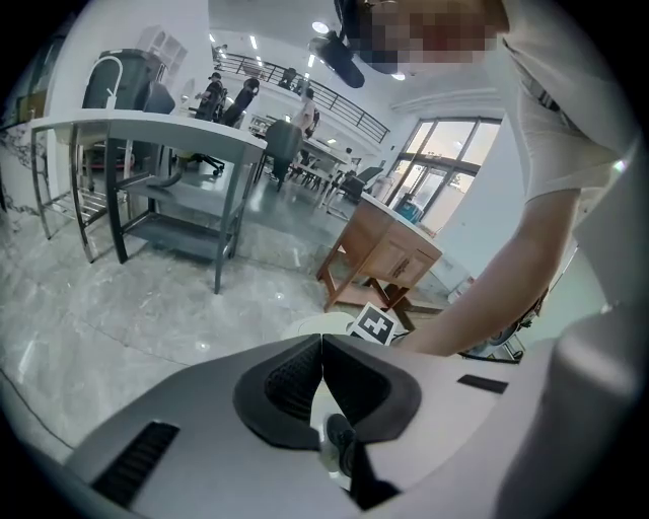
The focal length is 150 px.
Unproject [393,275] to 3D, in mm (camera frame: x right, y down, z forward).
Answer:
(474, 95, 936)

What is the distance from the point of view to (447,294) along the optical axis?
219.7 cm

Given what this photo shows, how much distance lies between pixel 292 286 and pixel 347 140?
618.7 cm

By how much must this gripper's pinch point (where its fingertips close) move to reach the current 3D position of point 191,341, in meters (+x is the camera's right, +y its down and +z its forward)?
(-0.577, 0.300, 0.395)

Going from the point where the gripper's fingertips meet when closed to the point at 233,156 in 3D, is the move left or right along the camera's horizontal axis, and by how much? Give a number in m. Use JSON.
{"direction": "left", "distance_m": 0.297}

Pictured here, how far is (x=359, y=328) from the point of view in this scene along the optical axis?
0.213m

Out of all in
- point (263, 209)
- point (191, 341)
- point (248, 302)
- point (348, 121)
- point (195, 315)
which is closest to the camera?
point (191, 341)

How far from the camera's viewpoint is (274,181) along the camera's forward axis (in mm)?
2230

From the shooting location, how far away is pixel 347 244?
1.018 meters

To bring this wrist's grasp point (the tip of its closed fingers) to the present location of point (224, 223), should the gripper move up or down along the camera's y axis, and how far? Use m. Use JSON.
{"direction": "up", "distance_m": 0.204}

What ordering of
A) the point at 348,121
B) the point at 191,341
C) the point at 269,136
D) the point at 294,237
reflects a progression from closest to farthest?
the point at 191,341 → the point at 294,237 → the point at 269,136 → the point at 348,121

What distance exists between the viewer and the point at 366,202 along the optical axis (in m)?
0.921

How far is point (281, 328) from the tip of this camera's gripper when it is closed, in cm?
79.4

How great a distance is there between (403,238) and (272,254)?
0.885m

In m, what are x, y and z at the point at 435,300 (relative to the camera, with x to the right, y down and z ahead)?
(1.569, 0.548, 1.779)

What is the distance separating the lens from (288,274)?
46.53 inches

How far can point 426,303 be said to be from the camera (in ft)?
5.051

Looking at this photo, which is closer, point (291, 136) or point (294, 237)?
point (294, 237)

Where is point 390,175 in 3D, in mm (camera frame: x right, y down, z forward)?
(2599, -3161, 4977)

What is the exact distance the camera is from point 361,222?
92.3cm

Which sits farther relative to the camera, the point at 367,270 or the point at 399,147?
the point at 399,147

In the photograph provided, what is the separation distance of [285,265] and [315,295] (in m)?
0.339

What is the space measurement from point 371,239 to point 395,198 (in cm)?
481.9

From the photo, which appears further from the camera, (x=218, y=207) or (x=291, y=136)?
(x=291, y=136)

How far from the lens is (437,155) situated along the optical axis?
11.035 feet

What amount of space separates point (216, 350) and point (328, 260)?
3.085 ft

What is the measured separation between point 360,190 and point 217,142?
207.9 cm
